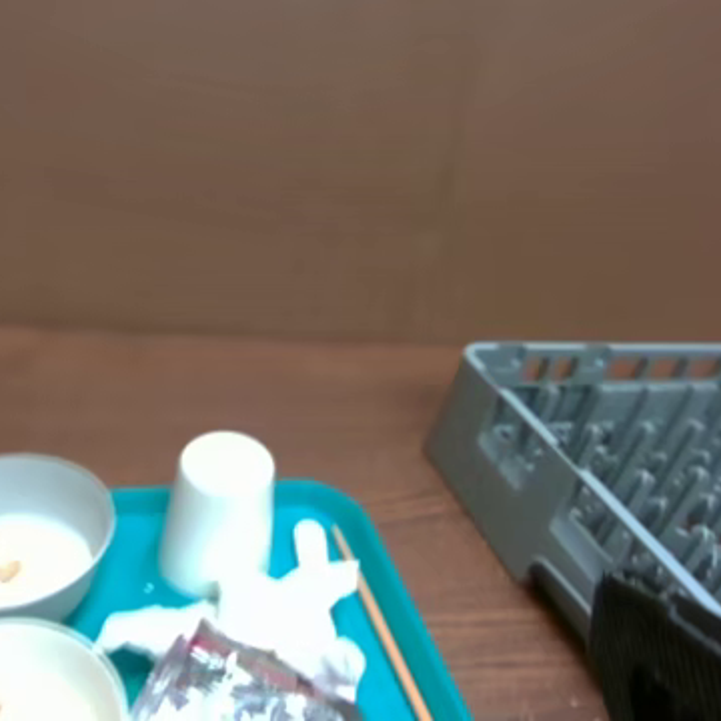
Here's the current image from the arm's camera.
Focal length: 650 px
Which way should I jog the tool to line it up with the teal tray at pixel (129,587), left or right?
left
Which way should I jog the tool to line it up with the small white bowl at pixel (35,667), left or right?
left
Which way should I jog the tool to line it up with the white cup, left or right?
left
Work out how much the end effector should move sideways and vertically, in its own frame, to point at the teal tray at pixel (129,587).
left by 9.6 cm / down by 23.2 cm
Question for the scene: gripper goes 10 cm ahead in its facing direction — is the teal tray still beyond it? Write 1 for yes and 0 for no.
1
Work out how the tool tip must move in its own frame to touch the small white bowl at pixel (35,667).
left by 12.4 cm / down by 20.8 cm / forward by 15.3 cm
